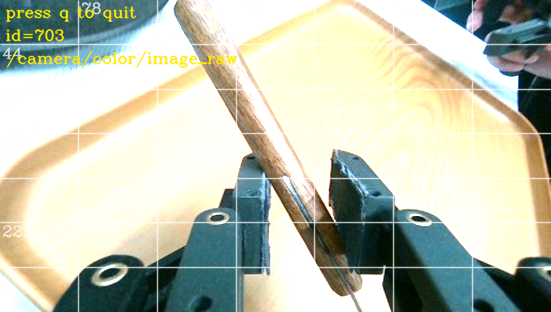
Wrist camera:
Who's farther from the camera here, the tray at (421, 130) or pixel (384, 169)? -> the tray at (421, 130)
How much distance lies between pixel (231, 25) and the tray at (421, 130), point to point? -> 18.3 cm
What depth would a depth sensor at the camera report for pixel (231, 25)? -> 23.4 cm
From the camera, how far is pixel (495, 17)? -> 30.6 cm
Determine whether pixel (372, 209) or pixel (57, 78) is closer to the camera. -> pixel (372, 209)
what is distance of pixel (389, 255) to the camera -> 7.4 cm
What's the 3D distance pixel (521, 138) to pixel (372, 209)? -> 33.4 cm
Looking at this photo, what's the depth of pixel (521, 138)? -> 30.2 cm
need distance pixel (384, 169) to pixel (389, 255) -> 13.0 cm
